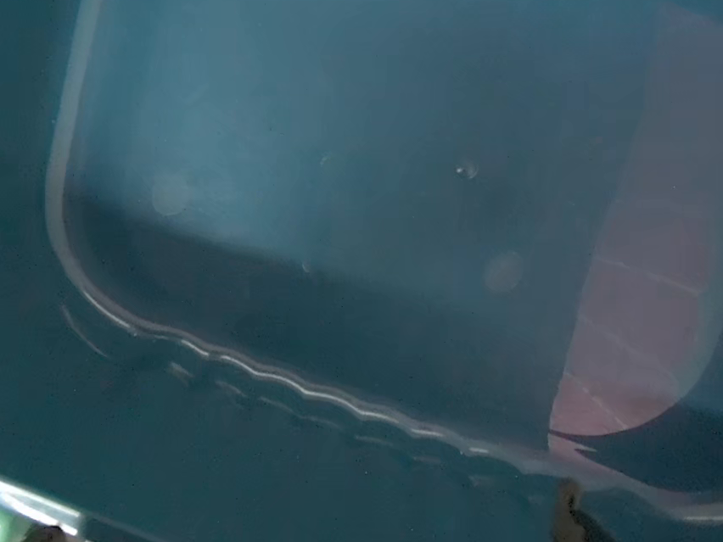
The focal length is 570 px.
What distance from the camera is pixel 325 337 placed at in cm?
16.1

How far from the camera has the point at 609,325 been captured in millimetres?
163

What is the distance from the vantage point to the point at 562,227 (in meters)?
0.159

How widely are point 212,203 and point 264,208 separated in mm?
15

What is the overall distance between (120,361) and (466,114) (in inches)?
4.36

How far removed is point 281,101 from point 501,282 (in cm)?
7.6

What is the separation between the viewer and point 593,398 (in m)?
0.165

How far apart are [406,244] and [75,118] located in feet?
0.326

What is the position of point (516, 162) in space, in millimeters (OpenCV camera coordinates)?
(40, -27, 157)

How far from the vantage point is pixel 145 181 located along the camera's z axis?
0.156m

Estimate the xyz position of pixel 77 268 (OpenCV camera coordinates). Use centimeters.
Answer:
(-8.2, -0.1, 15.7)

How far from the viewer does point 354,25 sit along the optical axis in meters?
0.152

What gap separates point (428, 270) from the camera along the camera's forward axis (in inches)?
6.31

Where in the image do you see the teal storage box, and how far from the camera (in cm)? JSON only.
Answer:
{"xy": [384, 108], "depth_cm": 15.4}

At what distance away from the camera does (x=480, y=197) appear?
0.158m
